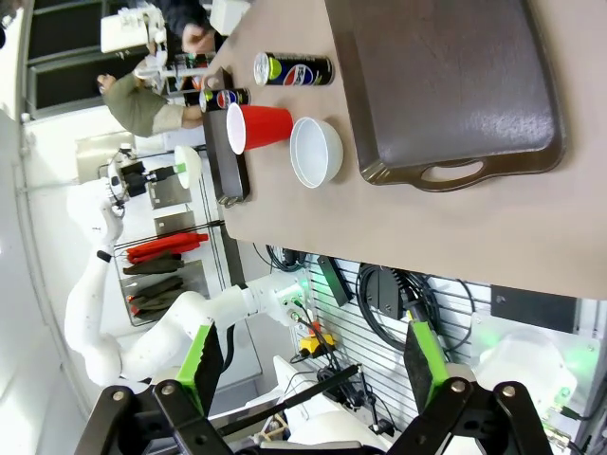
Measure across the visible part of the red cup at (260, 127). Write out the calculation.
Real span ≈ 7.6 cm
Opposite edges: (260, 106), (260, 146)
Apparent span = 146 - 106 = 40 px
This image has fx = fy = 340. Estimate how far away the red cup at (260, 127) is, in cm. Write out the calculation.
Distance = focal length · real span / apparent span = 340 · 7.6 / 40 = 64.6 cm
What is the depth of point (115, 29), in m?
2.37
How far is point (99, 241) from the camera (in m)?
0.80
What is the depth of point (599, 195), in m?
0.22
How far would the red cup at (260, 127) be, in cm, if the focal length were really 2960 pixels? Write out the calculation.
Distance = focal length · real span / apparent span = 2960 · 7.6 / 40 = 562.4 cm
